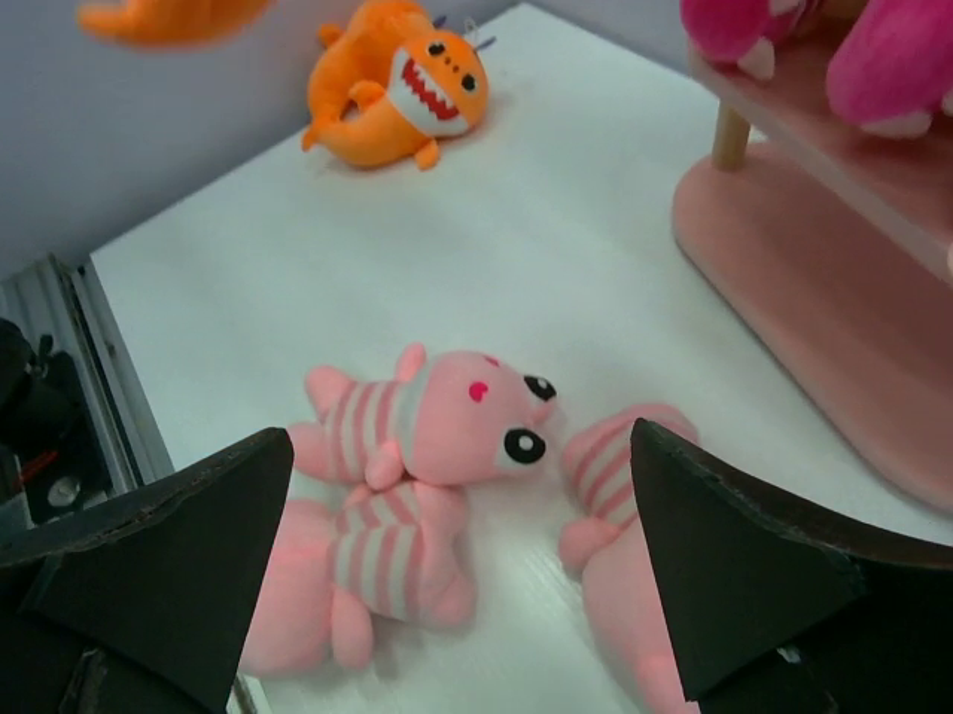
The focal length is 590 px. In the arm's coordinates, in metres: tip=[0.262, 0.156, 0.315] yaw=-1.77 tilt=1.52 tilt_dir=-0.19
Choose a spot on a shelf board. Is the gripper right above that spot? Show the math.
Shelf board: pixel (895, 182)
Spot straight below the gripper: (549, 659)
Offset right in the picture ≈ 0.204 m
Offset up in the picture ≈ 0.173 m
Picture right, in the arm's axes = (cos(yaw), sin(yaw)) = (cos(-1.77), sin(-1.77)) = (-0.198, -0.980)
Picture up, in the arm's axes = (-sin(yaw), cos(yaw)) = (0.980, -0.198)
Move = offset right × picture right + offset up × picture up = 0.204 × (-0.198, -0.980) + 0.173 × (0.980, -0.198) = (0.129, -0.234) m
Goal = tip + move = (0.262, 0.156) + (0.129, -0.234) = (0.391, -0.078) m
Length of the move = √(0.129² + (-0.234)²) = 0.267 m
Lined up (within 0.02 m)? 0.267 ≥ 0.02, so no
